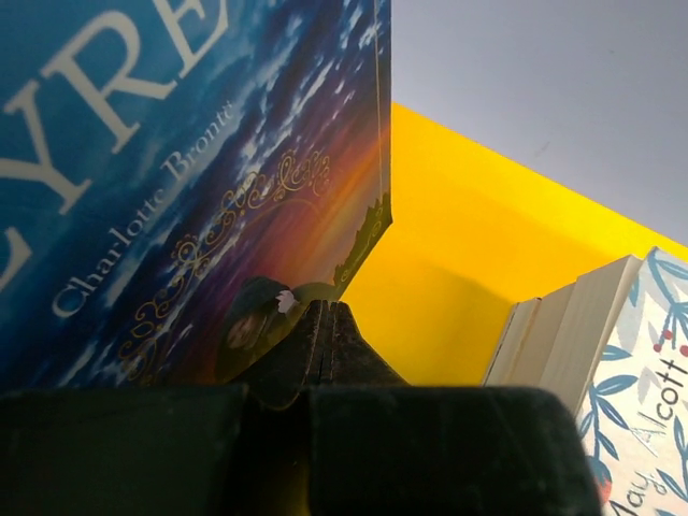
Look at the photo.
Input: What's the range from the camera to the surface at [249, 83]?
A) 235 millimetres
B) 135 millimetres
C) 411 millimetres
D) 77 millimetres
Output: D
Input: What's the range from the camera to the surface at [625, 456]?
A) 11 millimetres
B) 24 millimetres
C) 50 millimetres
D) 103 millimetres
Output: D
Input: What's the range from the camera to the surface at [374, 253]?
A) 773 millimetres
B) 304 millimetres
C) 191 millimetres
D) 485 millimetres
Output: C
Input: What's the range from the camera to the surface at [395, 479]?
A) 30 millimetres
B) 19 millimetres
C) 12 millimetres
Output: A
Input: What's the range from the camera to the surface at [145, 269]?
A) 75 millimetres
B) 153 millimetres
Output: A
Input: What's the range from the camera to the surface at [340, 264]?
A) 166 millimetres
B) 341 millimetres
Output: A
